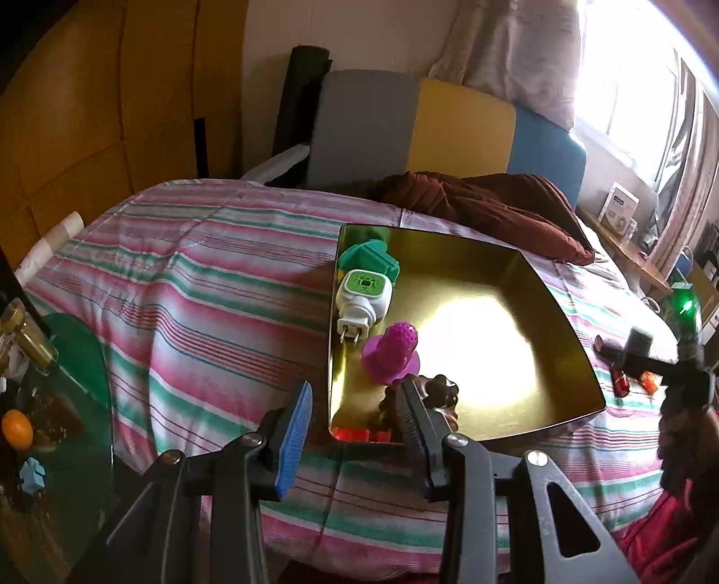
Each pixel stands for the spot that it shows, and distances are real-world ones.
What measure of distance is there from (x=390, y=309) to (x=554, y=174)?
104.3cm

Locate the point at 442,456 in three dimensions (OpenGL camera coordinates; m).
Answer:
(0.026, -0.042, -0.071)

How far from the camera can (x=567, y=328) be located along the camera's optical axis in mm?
259

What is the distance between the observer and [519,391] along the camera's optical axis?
0.254 metres

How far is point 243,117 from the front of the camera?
1.105m

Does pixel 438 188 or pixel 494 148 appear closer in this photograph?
pixel 438 188

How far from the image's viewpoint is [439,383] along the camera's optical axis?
0.173 meters

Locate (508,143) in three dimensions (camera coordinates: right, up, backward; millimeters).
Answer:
(582, 639, -770)

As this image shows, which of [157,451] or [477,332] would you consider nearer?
[157,451]

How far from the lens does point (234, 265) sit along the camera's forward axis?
358 millimetres

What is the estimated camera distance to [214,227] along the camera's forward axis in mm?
423

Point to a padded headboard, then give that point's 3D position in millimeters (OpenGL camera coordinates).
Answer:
(463, 130), at (400, 665, -789)

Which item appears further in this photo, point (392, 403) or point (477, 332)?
point (477, 332)

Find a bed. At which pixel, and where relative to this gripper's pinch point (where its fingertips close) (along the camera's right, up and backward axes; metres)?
[216, 279], offset (-0.183, 0.080, -0.205)

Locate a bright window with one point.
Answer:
[629,68]

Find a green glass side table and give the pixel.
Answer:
(77, 360)

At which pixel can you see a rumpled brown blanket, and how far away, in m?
[485, 207], 0.493 m

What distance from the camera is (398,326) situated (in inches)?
9.05

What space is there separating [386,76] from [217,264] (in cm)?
95.7

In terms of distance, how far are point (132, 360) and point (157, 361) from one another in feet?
0.151

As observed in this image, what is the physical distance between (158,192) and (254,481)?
786mm

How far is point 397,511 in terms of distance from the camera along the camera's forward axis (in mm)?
170
